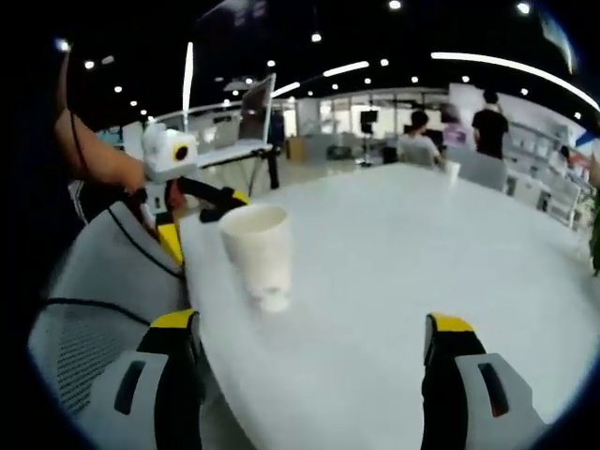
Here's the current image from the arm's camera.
The span of the paper cup from edge to edge is 0.06 meters.
Looking through the camera, the paper cup is about 0.17 meters away.
